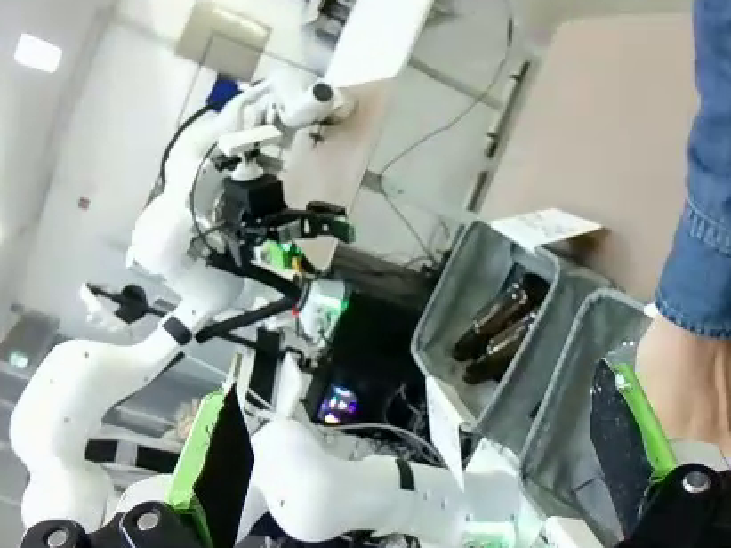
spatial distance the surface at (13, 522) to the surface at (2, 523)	0.2 ft
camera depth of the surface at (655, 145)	2.3 ft
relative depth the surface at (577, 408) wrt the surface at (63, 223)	-15.4 ft
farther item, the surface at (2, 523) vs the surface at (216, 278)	the surface at (2, 523)
